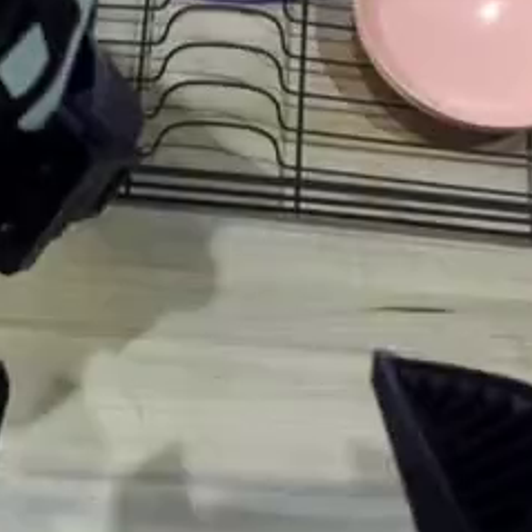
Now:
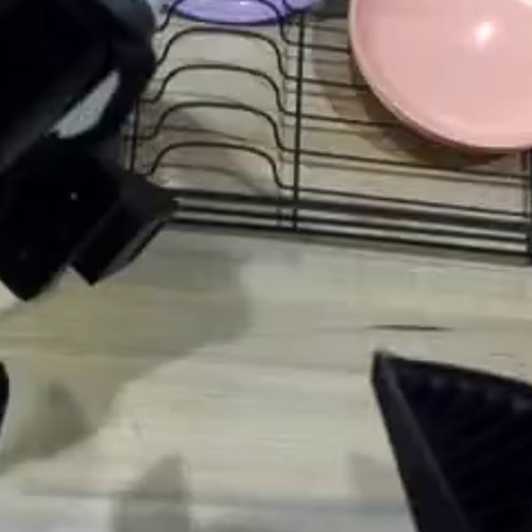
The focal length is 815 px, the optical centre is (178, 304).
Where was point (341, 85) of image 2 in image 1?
[345, 64]
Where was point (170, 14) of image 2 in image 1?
out of view
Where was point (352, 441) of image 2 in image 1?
[356, 424]
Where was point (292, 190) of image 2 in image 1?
[295, 170]
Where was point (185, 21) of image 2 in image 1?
out of view
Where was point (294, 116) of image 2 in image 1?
[297, 95]
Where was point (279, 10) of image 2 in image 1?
out of view
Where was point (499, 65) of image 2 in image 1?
[506, 44]
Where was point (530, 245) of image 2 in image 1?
out of view
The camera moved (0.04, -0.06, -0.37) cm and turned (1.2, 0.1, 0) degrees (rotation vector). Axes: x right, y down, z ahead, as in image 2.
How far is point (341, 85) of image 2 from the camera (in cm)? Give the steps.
Same point in image 1: (345, 64)
Lens distortion: small
With the camera's turn undone = (345, 64) rotated by (-1.2, -0.1, 0) degrees = (343, 83)
Parallax in x = 343 - 341 = 2 px, too small to triangulate
Depth by eye ≈ 56.8 cm
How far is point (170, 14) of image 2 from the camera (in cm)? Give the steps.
Same point in image 1: out of view, so can't triangulate
Depth by eye ≈ 57.7 cm
